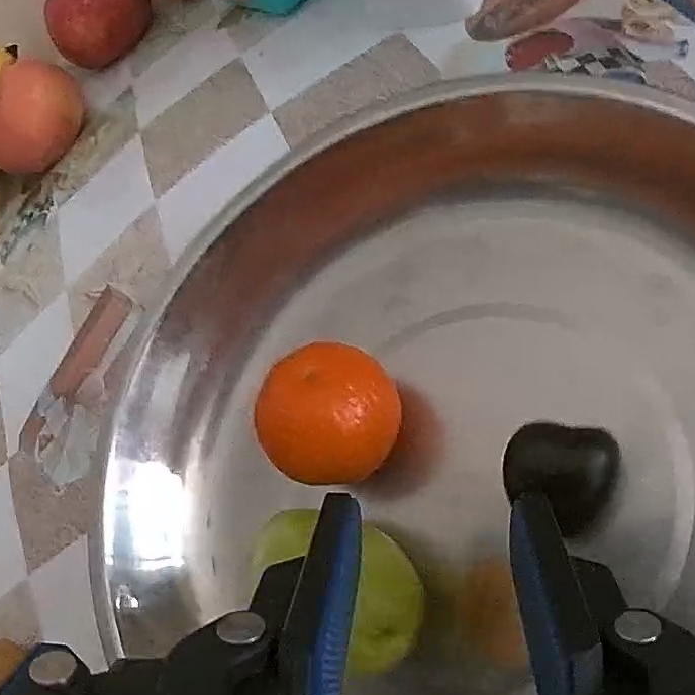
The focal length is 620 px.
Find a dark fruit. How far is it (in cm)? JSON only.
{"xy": [567, 463], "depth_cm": 13.7}
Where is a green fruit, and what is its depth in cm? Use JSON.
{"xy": [387, 618], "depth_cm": 14.2}
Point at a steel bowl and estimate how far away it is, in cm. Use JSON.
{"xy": [532, 244], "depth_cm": 18.2}
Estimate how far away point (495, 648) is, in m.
0.151
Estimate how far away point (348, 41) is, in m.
0.253
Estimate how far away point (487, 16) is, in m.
0.228
